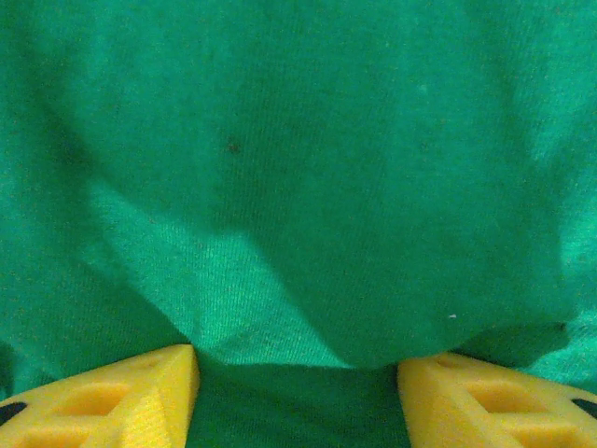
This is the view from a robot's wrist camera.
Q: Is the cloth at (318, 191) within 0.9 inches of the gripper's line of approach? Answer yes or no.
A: no
